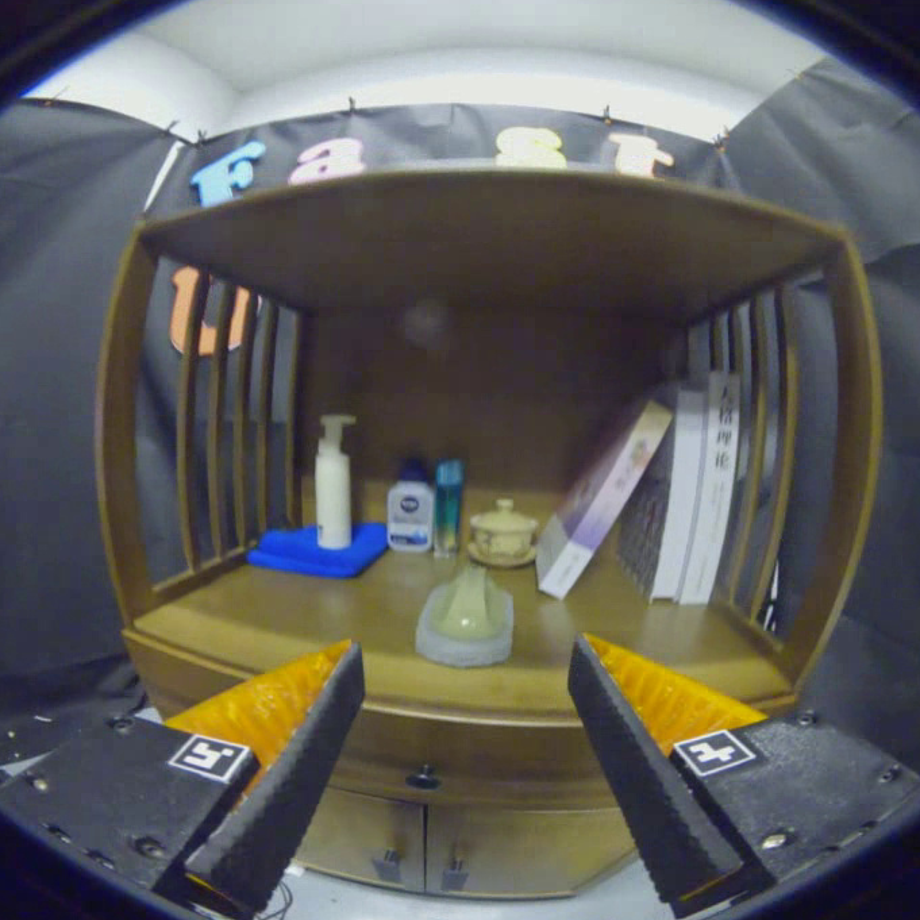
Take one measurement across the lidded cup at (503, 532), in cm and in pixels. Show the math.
Actual size ~ 7.9 cm
Edge pixels: (471, 528), (536, 538)
Size in the image = sqrt((536 - 471)**2 + (538 - 528)**2) = 66 px
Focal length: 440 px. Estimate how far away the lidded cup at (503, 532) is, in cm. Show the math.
Depth = focal length * actual size / size in the image = 440 * 7.9 / 66 = 52.7 cm
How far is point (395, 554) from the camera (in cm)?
54.3
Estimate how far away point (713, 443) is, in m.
0.363
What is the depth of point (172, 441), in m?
0.925
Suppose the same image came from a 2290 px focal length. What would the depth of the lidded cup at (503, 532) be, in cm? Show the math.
Depth = focal length * actual size / size in the image = 2290 * 7.9 / 66 = 274.1 cm
